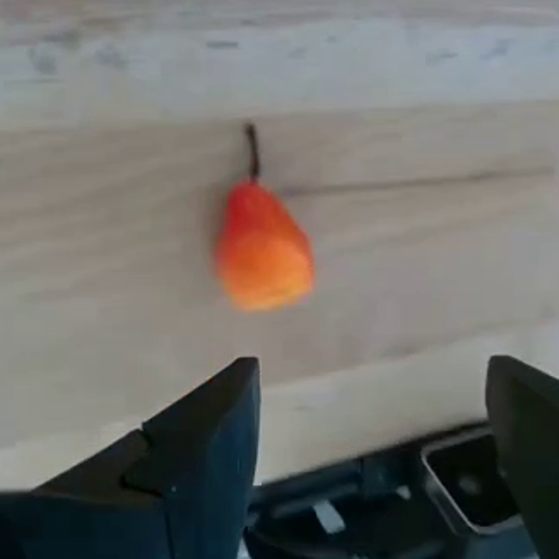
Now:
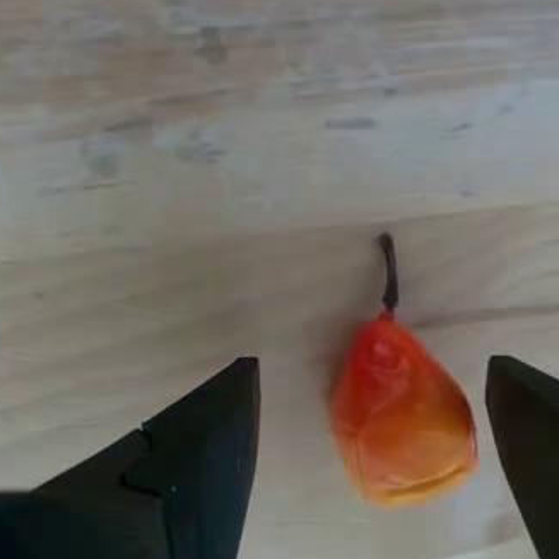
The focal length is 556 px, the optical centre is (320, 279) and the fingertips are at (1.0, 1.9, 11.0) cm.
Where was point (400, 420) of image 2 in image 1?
[264, 256]
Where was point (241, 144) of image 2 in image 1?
[144, 55]
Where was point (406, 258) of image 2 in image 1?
[265, 144]
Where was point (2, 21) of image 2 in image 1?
out of view
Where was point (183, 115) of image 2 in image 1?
[102, 32]
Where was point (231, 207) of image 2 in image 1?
[138, 102]
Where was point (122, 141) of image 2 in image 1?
[58, 48]
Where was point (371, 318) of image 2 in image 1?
[241, 185]
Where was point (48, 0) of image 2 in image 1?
out of view
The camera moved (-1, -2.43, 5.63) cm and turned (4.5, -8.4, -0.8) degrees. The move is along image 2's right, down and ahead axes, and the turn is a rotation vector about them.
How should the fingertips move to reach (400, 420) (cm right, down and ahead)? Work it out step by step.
In image 1: (264, 256)
Lens distortion: small
Without the rotation = (264, 256) rotated by (-4.5, 8.4, 0.8) degrees = (346, 300)
Disparity in y = 300 - 420 = -120 px
Pixels from centre = 300 - 279 = 21 px
Depth = (focal length × move down - pixels from centre × move ahead) / disparity = (556 × (-2.43) - 21 × 5.63) / (-120) = (-1351.08 - 118.23) / (-120) = -1469.31 / (-120) = 12.2 cm
Right of the camera = (x - centre x) × depth / focal length = (400 - 320) × 12.2 / 556 = 1.8 cm
Down from the camera = (y - centre y) × depth / focal length = (420 - 279) × 12.2 / 556 = 3.1 cm
Offset = (right, down, depth) - fingertips = (1.8, 3.1, 12.2) - (1.0, 1.9, 11.0) = (0.8, 1.2, 1.2) cm
Between the fingers? maybe
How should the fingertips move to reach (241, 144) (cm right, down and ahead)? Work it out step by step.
In image 1: (144, 55)
Lens distortion: small
Without the rotation = (144, 55) rotated by (-4.5, 8.4, 0.8) degrees = (236, 109)
Disparity in y = 109 - 144 = -35 px
Pixels from centre = 109 - 279 = -170 px
Depth = (focal length × move down - pixels from centre × move ahead) / disparity = (556 × (-2.43) - (-170) × 5.63) / (-35) = (-1351.08 - (-957.1)) / (-35) = -393.98 / (-35) = 11.3 cm
Right of the camera = (x - centre x) × depth / focal length = (241 - 320) × 11.3 / 556 = -1.6 cm
Down from the camera = (y - centre y) × depth / focal length = (144 - 279) × 11.3 / 556 = -2.7 cm
Offset = (right, down, depth) - fingertips = (-1.6, -2.7, 11.3) - (1.0, 1.9, 11.0) = (-2.6, -4.6, 0.3) cm
Between the fingers? no
